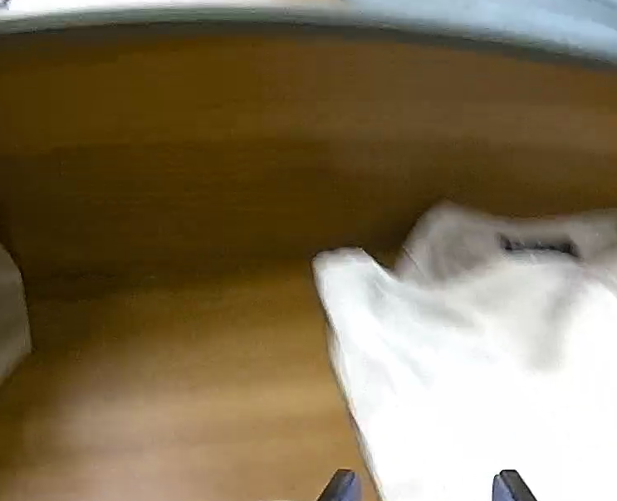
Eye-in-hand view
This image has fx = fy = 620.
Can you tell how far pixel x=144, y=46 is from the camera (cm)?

The camera is 24.5 centimeters from pixel x=144, y=46.

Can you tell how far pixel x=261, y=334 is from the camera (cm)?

The camera is 30.5 centimeters from pixel x=261, y=334.

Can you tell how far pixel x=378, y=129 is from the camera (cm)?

The camera is 29.8 centimeters from pixel x=378, y=129.

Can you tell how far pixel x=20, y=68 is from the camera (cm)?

The camera is 23.5 centimeters from pixel x=20, y=68.

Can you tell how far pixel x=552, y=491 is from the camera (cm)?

The camera is 25.0 centimeters from pixel x=552, y=491.

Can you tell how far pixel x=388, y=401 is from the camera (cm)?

The camera is 27.7 centimeters from pixel x=388, y=401.

